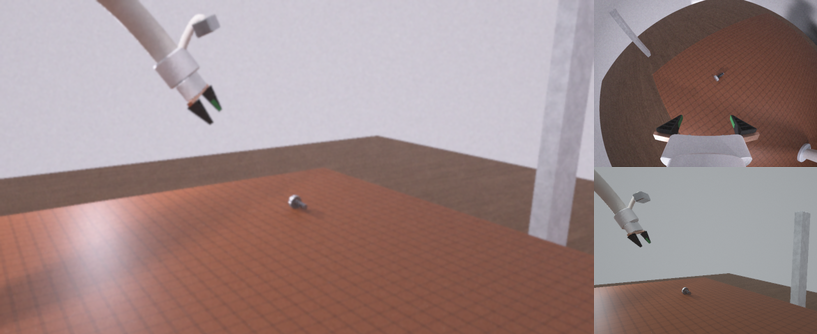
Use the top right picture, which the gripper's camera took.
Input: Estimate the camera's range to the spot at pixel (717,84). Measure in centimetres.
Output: The spot at pixel (717,84) sits about 32.1 cm away.
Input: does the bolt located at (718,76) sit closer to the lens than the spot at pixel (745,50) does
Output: yes
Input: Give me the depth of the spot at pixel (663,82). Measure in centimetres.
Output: Roughly 37.0 cm.
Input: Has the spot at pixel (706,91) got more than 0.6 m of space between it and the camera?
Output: no
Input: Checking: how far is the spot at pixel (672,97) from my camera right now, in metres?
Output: 0.333 m from the camera.
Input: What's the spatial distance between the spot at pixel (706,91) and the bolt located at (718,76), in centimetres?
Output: I get 6.9 cm.
